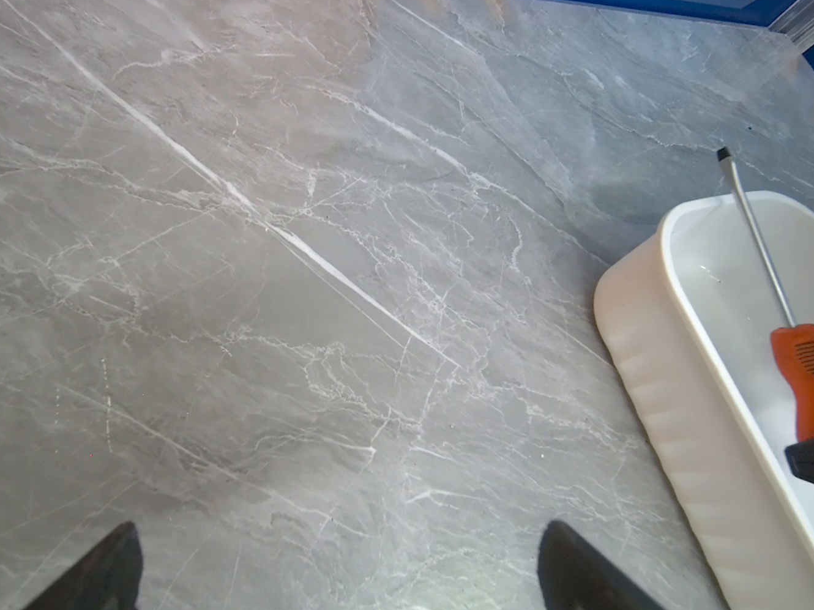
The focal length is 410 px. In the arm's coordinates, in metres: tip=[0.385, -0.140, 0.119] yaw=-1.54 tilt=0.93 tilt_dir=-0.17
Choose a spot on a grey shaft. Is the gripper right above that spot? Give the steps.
Grey shaft: at (780, 297)
Where the gripper would land: (293, 531)
Error right in the picture ~ 0.300 m
Error up in the picture ~ 0.125 m
Picture right, in the arm's axes = (cos(yaw), sin(yaw)) = (cos(-1.54), sin(-1.54)) = (0.031, -1.000)
Picture up, in the arm's axes = (-sin(yaw), cos(yaw)) = (1.000, 0.031)
Move = error right * picture right + error up * picture up = 0.300 * (0.031, -1.000) + 0.125 * (1.000, 0.031) = (0.134, -0.296) m
Target = tip + move = (0.385, -0.140) + (0.134, -0.296) = (0.519, -0.436) m
Length of the move = sqrt(0.134**2 + (-0.296)**2) = 0.325 m
Lined up (within 0.02 m)? 0.325 >= 0.02, so no
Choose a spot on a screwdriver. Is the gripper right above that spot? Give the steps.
Screwdriver: at (805, 353)
Where the gripper would land: (293, 531)
Error right in the picture ~ 0.278 m
Error up in the picture ~ 0.083 m
Picture right, in the arm's axes = (cos(yaw), sin(yaw)) = (cos(-1.54), sin(-1.54)) = (0.031, -1.000)
Picture up, in the arm's axes = (-sin(yaw), cos(yaw)) = (1.000, 0.031)
Move = error right * picture right + error up * picture up = 0.278 * (0.031, -1.000) + 0.083 * (1.000, 0.031) = (0.092, -0.275) m
Target = tip + move = (0.385, -0.140) + (0.092, -0.275) = (0.477, -0.415) m
Length of the move = sqrt(0.092**2 + (-0.275)**2) = 0.290 m
Lined up (within 0.02 m)? 0.290 >= 0.02, so no
